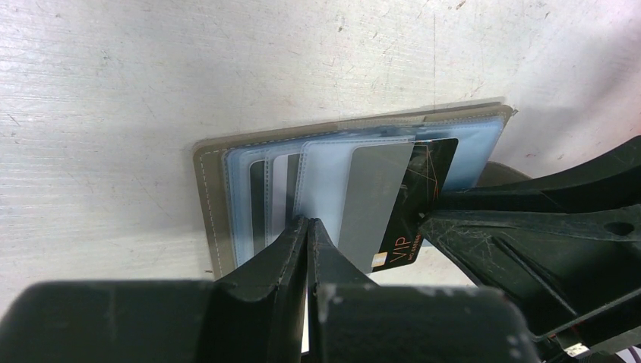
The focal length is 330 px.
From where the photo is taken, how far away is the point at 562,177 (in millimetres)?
178

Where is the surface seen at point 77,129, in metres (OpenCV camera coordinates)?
(-0.074, -0.016, 0.098)

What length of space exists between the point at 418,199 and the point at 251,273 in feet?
0.376

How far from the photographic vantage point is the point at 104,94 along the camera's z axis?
96 millimetres

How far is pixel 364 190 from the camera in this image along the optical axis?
15.5cm

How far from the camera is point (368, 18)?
11.6 centimetres

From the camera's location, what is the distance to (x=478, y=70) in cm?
15.5

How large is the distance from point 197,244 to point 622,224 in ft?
0.597

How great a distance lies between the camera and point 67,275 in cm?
12.8

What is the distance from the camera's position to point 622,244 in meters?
0.138

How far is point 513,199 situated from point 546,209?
0.058 ft

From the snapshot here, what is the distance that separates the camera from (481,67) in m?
0.154

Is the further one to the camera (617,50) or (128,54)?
(617,50)

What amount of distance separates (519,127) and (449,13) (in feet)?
0.340

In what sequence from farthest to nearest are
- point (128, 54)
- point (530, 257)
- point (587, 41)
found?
point (587, 41)
point (530, 257)
point (128, 54)

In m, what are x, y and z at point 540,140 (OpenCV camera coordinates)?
(0.147, -0.027, 0.219)

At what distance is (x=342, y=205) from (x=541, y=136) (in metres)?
0.154

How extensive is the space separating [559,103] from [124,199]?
0.239 meters

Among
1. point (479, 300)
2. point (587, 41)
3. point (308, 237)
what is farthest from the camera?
point (587, 41)

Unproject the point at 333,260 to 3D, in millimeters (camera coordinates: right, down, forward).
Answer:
(4, 22, 92)

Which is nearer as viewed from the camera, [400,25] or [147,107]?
[147,107]

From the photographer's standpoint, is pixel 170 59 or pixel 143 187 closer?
pixel 170 59

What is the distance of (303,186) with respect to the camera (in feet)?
0.464
